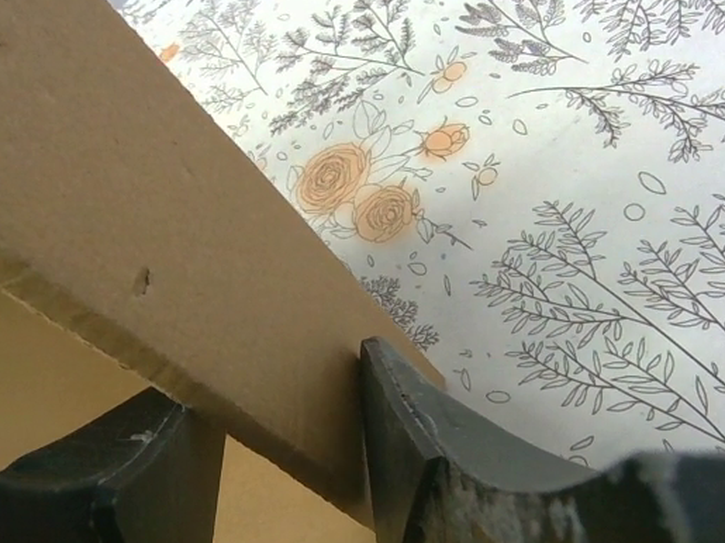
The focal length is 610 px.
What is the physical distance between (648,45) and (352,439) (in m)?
0.18

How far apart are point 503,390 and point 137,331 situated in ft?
0.45

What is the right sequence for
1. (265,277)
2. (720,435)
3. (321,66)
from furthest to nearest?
(321,66)
(720,435)
(265,277)

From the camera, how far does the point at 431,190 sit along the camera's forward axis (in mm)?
248

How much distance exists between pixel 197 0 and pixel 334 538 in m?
0.41

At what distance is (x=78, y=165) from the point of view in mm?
85

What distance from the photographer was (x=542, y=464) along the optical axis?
2.99 inches

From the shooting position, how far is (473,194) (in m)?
0.24

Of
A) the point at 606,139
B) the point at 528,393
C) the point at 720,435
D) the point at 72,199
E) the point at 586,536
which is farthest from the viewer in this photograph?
the point at 606,139

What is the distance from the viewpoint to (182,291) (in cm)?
9.8

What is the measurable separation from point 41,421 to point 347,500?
0.15 meters

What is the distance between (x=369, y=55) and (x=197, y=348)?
0.813ft

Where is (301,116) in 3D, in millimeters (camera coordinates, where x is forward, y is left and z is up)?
(315, 32, 81)

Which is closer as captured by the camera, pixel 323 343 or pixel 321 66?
pixel 323 343

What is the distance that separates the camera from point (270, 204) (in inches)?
5.18

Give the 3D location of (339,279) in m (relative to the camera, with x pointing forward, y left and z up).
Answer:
(0.153, 0.006, -0.002)

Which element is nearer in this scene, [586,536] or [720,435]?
[586,536]

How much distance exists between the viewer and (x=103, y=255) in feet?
0.28

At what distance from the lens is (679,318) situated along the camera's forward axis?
0.18 meters

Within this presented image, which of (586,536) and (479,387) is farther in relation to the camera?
(479,387)

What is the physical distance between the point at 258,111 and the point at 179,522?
28.5cm

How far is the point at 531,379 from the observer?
19.2 cm

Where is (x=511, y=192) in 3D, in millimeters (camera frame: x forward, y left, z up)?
(229, -54, 29)
